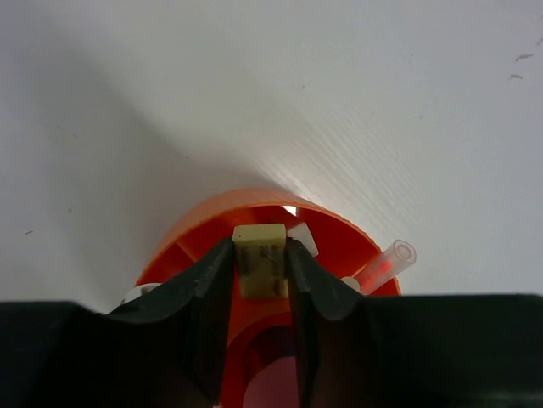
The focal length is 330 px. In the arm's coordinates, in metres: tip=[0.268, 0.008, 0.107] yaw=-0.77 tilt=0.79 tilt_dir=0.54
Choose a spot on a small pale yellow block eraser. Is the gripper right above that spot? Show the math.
Small pale yellow block eraser: at (260, 258)
Where the gripper would land: (259, 245)
Offset right in the image ≈ -0.002 m
Offset up in the image ≈ -0.002 m
Image right, in the arm's axes = (cos(yaw), sin(yaw)) = (cos(-0.77), sin(-0.77)) = (0.718, -0.696)
Image up, in the arm's axes = (-sin(yaw), cos(yaw)) = (0.696, 0.718)
Move = offset right · image right + offset up · image up = -0.002 · (0.718, -0.696) + (-0.002) · (0.696, 0.718) = (-0.003, 0.000) m
New position = tip + move = (0.268, 0.008) + (-0.003, 0.000) = (0.265, 0.008) m
Distance to move = √((-0.003)² + 0.000²) = 0.003 m
Lined up (within 0.02 m)? 0.003 < 0.02, so yes
